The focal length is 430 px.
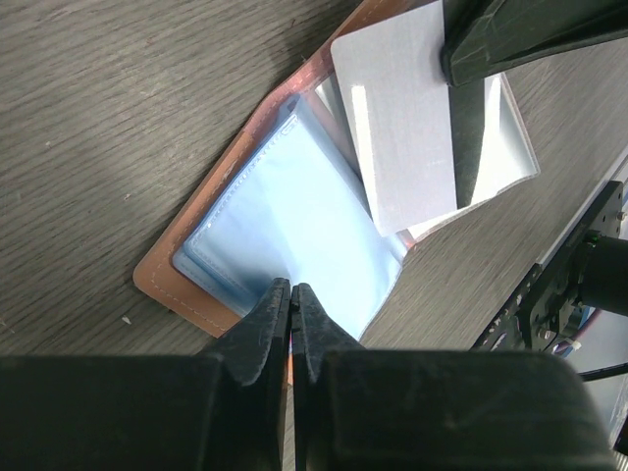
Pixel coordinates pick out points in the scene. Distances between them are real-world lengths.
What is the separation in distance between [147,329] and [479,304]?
22.3cm

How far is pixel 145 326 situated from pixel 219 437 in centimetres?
9.9

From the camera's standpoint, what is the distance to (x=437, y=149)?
0.513ft

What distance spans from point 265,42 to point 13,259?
0.097 meters

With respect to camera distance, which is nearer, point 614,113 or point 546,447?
point 546,447

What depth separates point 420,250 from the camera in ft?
0.728

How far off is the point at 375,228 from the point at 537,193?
19.0 centimetres

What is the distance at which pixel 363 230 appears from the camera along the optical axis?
0.566ft

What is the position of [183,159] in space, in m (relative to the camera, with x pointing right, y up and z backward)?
(-0.039, 0.023, -0.125)

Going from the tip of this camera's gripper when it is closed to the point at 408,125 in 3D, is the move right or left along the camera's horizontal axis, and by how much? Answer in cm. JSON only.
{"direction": "right", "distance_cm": 4.2}

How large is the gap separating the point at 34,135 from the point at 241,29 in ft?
0.221

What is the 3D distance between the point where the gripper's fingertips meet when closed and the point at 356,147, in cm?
5.6

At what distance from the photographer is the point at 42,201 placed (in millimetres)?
102

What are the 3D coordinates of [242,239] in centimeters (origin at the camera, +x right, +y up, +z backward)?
(-2.3, -0.1, -13.7)

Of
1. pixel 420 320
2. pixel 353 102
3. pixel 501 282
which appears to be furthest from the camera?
pixel 501 282

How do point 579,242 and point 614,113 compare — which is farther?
point 614,113

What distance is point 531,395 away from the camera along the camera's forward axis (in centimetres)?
3.3

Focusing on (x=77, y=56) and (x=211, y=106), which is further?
(x=211, y=106)

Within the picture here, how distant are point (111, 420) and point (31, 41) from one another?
100mm

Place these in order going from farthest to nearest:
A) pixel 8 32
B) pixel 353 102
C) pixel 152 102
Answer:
pixel 353 102, pixel 152 102, pixel 8 32

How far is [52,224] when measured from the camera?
10.5 cm

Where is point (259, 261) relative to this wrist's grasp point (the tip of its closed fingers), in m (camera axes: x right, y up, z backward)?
(-0.009, 0.010, 0.006)

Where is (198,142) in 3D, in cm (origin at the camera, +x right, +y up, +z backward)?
(-3.5, 2.8, -12.7)

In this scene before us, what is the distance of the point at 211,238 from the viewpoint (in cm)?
13.0

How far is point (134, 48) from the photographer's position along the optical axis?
0.360 feet

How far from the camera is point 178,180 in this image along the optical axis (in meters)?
0.126

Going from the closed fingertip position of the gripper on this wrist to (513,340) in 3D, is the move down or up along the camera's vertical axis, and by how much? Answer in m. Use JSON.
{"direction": "down", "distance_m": 0.062}
